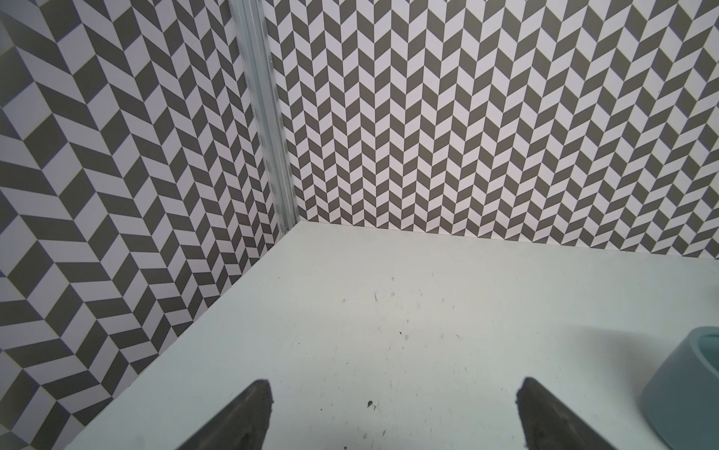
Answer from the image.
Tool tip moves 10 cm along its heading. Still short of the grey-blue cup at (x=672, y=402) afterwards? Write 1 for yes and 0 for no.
0
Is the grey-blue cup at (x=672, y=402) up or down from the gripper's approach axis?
down
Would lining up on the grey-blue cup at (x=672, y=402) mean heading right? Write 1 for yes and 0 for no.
1
